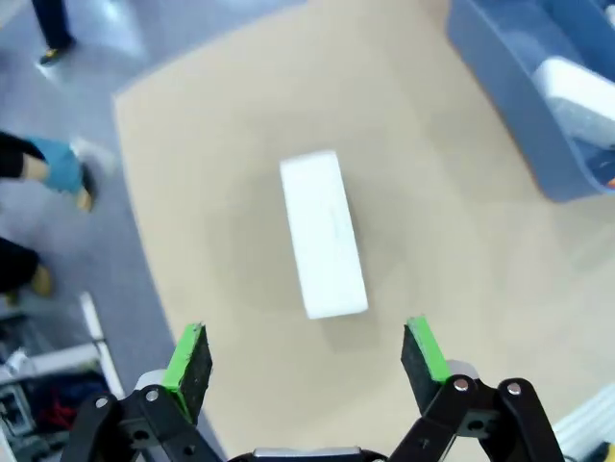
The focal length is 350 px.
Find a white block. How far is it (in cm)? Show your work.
Location: (332, 283)
Edges: (306, 155), (338, 315)
Apparent span = sqrt((338 - 306)^2 + (315 - 155)^2) = 163 px
Real span: about 13.0 cm
Depth = focal length * real span / apparent span = 350 * 13.0 / 163 = 27.9 cm
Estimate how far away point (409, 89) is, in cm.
34.8
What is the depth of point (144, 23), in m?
1.501
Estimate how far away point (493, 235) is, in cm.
31.9
